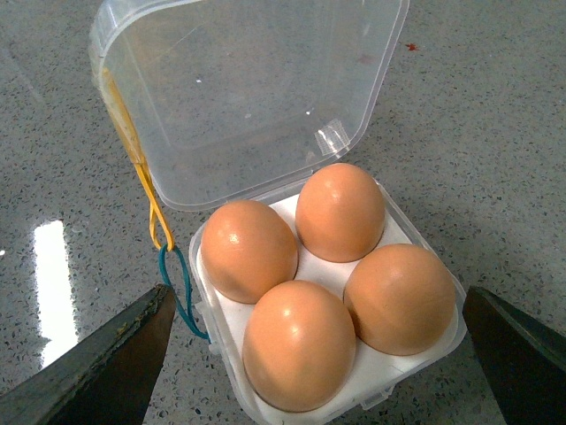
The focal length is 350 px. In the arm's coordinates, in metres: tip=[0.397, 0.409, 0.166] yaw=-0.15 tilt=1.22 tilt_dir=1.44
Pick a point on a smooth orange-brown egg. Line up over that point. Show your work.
Smooth orange-brown egg: at (299, 336)
Spot straight below the gripper: (309, 320)
Error right in the image: about -0.003 m
Error up in the image: about -0.005 m
Image right, in the arm's axes = (cos(yaw), sin(yaw)) = (cos(-0.15), sin(-0.15)) = (0.989, -0.149)
Image up, in the arm's axes = (-sin(yaw), cos(yaw)) = (0.149, 0.989)
Move = error right * image right + error up * image up = -0.003 * (0.989, -0.149) + (-0.005) * (0.149, 0.989) = (-0.004, -0.004) m
New position = tip + move = (0.397, 0.409) + (-0.004, -0.004) = (0.393, 0.405) m
Distance to move = sqrt((-0.004)^2 + (-0.004)^2) = 0.006 m
Lined up before the move (within 0.02 m)? 0.006 < 0.02, so yes
